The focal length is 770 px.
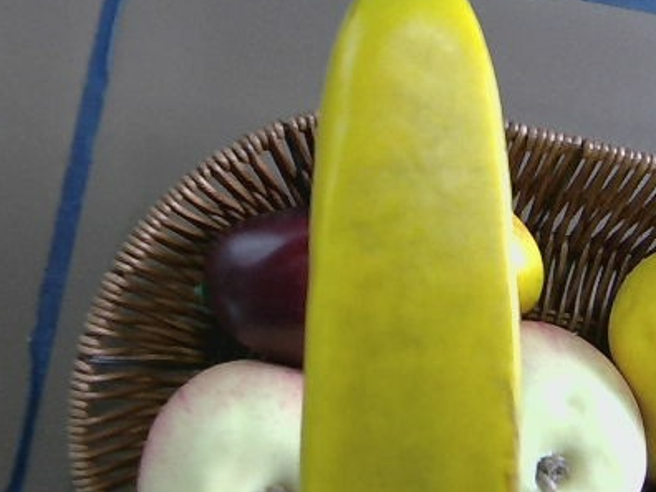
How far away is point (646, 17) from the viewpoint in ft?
1.049

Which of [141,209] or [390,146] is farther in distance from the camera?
[141,209]

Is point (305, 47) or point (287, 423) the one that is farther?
point (305, 47)

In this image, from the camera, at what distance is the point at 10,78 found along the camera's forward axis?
32.4cm

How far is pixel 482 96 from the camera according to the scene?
0.109 meters

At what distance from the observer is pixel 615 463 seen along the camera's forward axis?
247 mm

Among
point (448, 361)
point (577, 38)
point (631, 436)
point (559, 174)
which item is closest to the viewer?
point (448, 361)

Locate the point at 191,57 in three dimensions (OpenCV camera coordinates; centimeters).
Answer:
(-5.8, -8.1, 32.2)

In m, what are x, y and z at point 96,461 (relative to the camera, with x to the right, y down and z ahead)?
(-0.085, 0.079, 0.289)

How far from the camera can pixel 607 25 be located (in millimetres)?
320

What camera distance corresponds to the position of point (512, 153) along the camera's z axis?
0.281 meters

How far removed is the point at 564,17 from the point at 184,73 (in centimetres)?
16.4

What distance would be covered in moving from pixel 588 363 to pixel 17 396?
0.229m

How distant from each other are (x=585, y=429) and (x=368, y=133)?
0.174m

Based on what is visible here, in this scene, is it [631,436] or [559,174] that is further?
[559,174]

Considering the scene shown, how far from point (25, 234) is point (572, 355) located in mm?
224

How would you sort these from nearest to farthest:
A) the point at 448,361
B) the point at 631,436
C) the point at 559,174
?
the point at 448,361, the point at 631,436, the point at 559,174

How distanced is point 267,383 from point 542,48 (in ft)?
0.594

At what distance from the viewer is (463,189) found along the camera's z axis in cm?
10.4

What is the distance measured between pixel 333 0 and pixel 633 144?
0.141 meters

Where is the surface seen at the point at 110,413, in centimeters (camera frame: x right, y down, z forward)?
(-8.1, 6.2, 29.0)

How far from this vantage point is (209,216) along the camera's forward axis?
11.48 inches

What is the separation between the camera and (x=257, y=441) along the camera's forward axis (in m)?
0.248
